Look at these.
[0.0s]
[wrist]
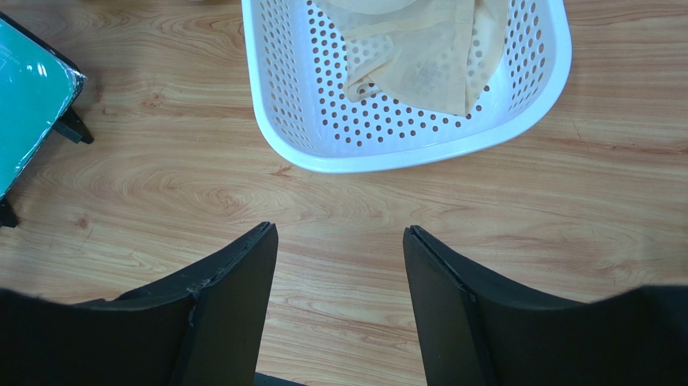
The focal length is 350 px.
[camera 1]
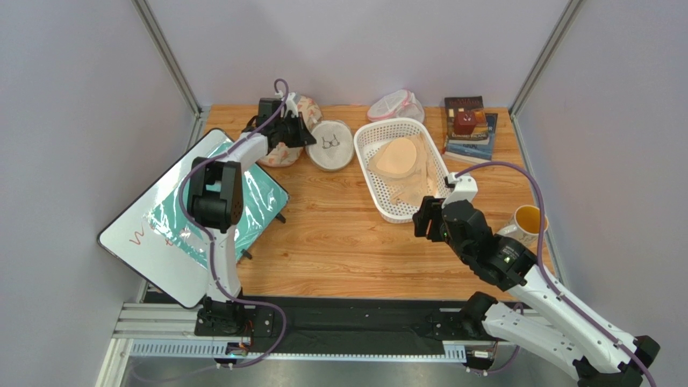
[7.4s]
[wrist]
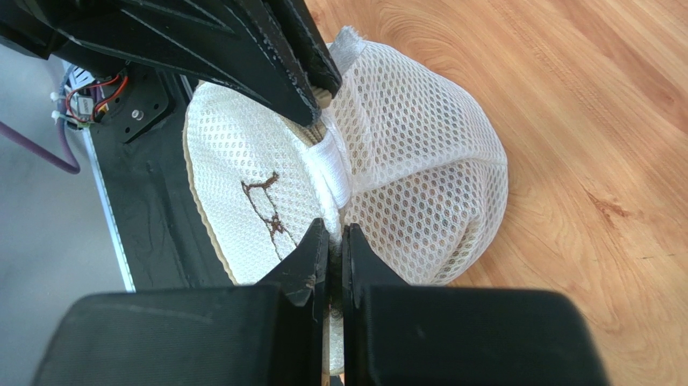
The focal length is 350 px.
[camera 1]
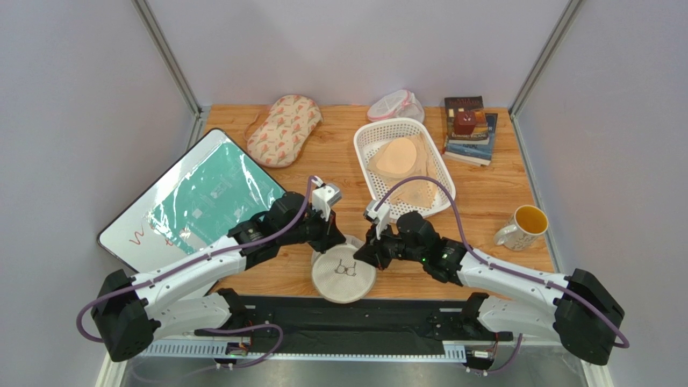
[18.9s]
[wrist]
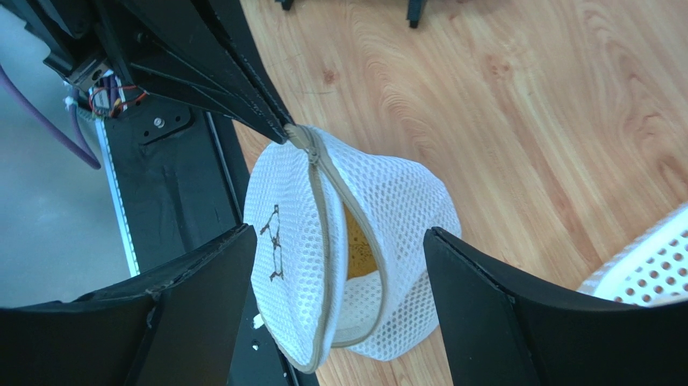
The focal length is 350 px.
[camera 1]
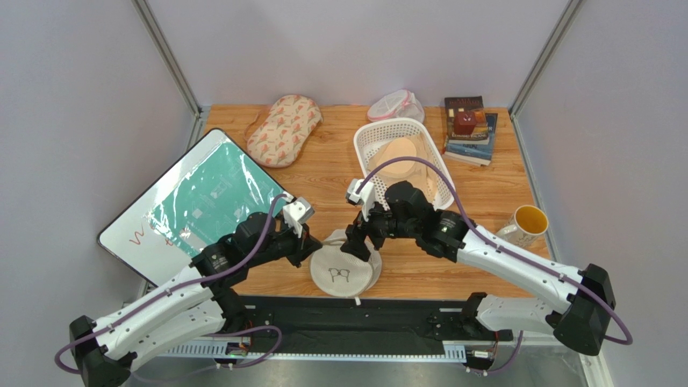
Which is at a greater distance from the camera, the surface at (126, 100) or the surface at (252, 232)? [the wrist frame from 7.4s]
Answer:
The surface at (126, 100) is further.
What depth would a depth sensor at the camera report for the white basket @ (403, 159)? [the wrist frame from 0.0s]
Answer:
Its depth is about 251 mm.
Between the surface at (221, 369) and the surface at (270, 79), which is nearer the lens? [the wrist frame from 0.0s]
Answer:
Going with the surface at (221, 369).
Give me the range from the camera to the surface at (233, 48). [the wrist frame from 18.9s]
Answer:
That's 147 mm.
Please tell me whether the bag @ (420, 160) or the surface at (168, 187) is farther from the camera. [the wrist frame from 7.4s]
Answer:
The surface at (168, 187) sits farther back.
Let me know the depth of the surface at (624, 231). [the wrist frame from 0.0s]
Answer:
About 288 mm.
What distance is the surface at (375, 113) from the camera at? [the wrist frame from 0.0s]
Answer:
Maybe 347 mm.
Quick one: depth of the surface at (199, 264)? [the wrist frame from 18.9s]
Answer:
About 97 mm from the camera.
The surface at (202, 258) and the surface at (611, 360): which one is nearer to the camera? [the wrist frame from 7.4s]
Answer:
The surface at (611, 360), by the look of it.
